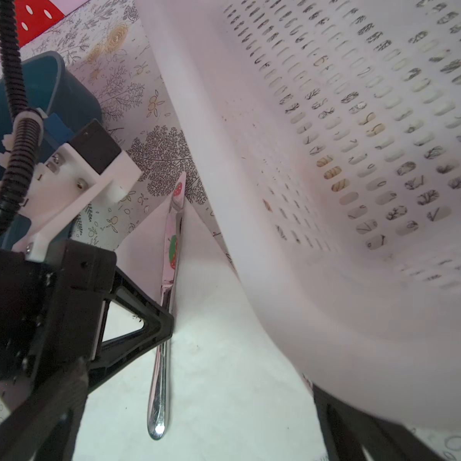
In normalised coordinates running from -1 at the right edge to +1 at the left edge, is the white perforated basket at (377, 123)'s horizontal coordinate positive or negative?
(A) positive
(B) negative
Answer: B
With col = int(2 * x / width), which index would the knife at (159, 410) get, column 0 or column 1?
(A) column 1
(B) column 0
Answer: B
